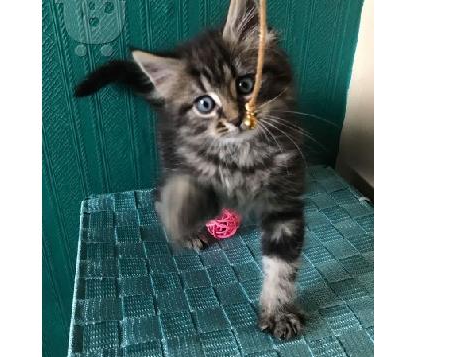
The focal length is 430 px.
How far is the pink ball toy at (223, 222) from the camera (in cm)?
40.2
